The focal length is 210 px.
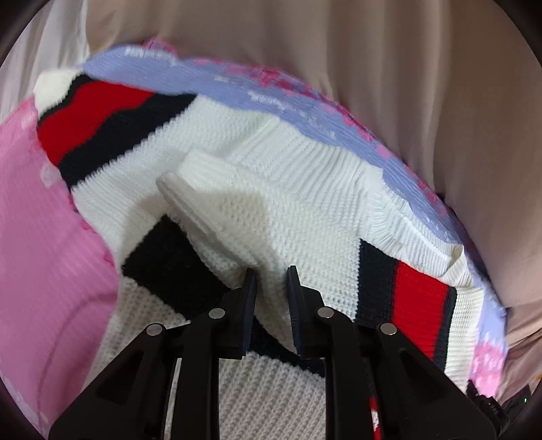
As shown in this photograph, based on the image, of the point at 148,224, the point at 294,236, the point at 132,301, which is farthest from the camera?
the point at 294,236

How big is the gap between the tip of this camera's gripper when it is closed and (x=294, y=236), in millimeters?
32

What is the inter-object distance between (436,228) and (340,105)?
0.27m

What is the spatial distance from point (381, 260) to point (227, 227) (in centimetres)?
14.0

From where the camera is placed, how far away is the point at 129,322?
0.09m

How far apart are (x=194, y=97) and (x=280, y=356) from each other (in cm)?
23.6

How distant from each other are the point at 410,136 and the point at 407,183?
0.09m

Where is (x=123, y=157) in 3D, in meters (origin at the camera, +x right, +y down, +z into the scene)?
(-0.116, -0.050, 0.129)

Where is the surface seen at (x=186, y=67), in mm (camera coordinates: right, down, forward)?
(-120, -223, 223)

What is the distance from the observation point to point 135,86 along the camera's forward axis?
17.6cm

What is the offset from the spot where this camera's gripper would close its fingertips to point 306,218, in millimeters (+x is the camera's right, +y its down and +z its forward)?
(27, -37, 23)

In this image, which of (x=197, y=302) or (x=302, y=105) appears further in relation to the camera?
(x=302, y=105)

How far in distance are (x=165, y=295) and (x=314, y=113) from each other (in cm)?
28.6

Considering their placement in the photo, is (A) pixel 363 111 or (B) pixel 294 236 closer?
(B) pixel 294 236

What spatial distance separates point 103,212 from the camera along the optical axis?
107mm

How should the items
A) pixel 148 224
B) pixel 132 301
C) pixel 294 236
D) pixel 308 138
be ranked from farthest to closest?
pixel 308 138
pixel 294 236
pixel 148 224
pixel 132 301

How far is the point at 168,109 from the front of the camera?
0.531 ft

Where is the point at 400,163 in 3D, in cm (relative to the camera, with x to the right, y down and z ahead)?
(23.8, -10.4, 31.4)

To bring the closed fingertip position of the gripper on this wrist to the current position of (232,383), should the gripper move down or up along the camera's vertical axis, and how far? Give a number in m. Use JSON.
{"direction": "down", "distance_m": 0.061}

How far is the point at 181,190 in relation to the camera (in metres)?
0.11

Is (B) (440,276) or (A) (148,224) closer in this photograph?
(A) (148,224)

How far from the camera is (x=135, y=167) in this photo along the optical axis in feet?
0.44

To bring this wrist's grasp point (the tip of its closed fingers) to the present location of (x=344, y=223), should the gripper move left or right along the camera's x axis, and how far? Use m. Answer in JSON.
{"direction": "right", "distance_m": 0.065}

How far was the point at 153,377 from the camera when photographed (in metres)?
0.04

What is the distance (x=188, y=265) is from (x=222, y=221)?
33mm

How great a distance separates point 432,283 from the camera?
0.599ft

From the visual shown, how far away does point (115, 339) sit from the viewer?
0.08 meters
